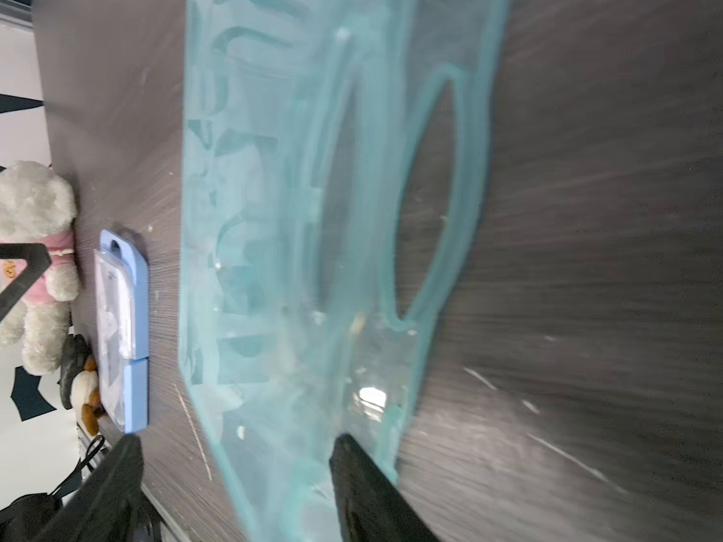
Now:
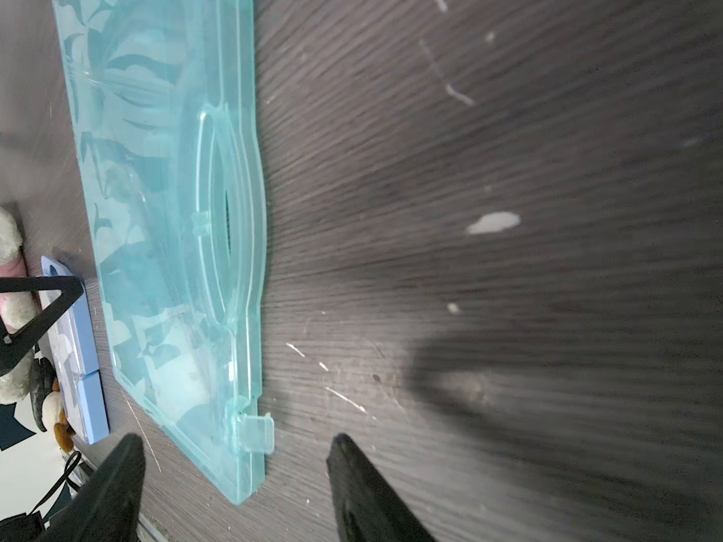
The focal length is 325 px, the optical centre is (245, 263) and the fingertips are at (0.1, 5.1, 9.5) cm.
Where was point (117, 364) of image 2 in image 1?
[182, 355]
